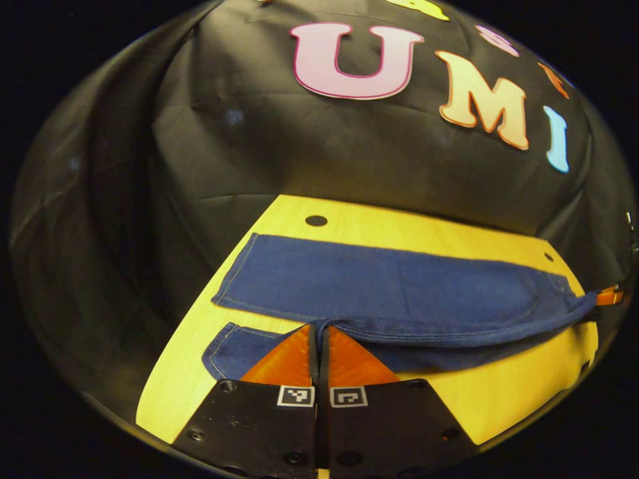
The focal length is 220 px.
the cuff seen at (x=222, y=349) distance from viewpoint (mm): 143
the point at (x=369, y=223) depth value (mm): 337
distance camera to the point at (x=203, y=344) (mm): 151
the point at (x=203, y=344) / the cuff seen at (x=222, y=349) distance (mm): 27
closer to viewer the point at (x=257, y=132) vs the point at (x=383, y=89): point at (x=383, y=89)
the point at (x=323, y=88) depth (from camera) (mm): 239
